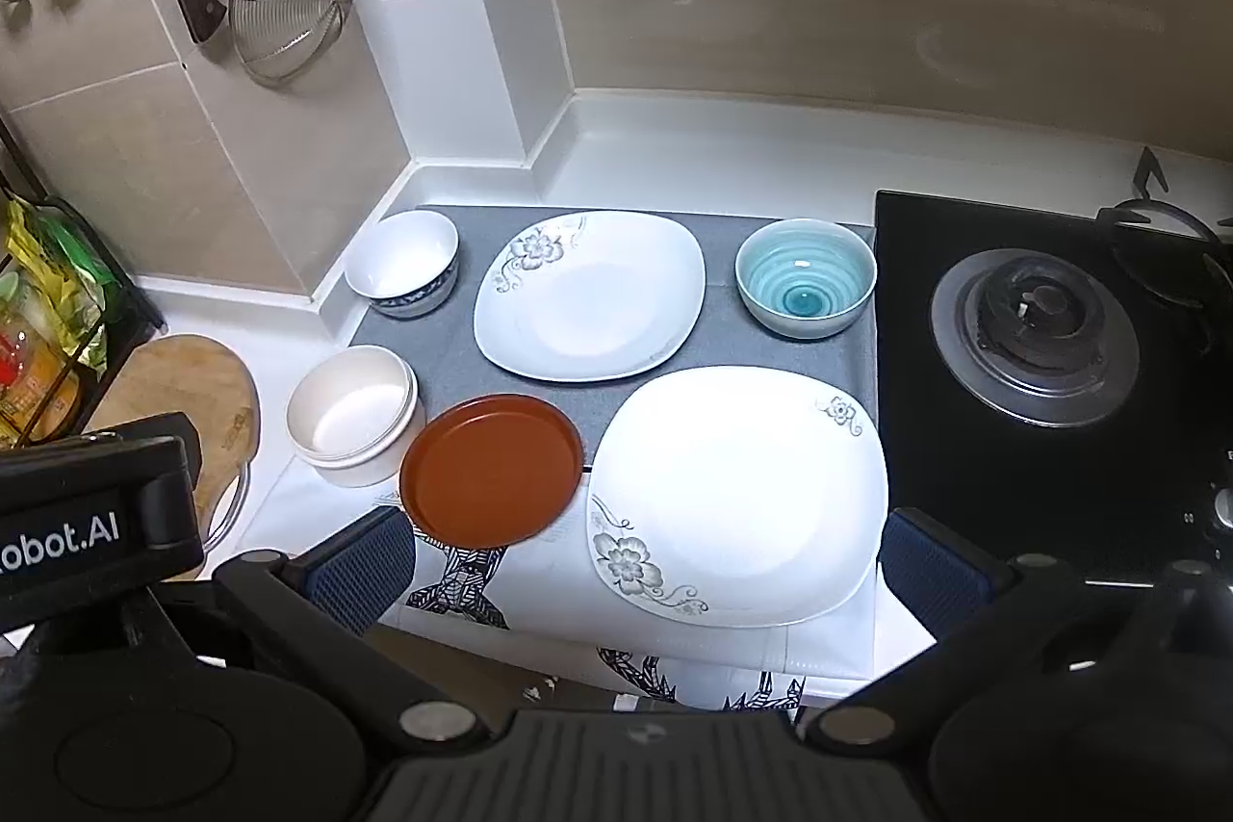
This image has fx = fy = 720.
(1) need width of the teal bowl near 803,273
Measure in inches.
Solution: Roughly 4.9 in
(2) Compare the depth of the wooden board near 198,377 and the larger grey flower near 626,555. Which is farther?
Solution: The wooden board
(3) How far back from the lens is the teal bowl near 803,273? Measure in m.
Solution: Roughly 0.656 m
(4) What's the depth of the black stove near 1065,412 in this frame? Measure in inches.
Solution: Roughly 21.2 in
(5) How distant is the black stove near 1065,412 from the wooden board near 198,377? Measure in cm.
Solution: Roughly 85.9 cm
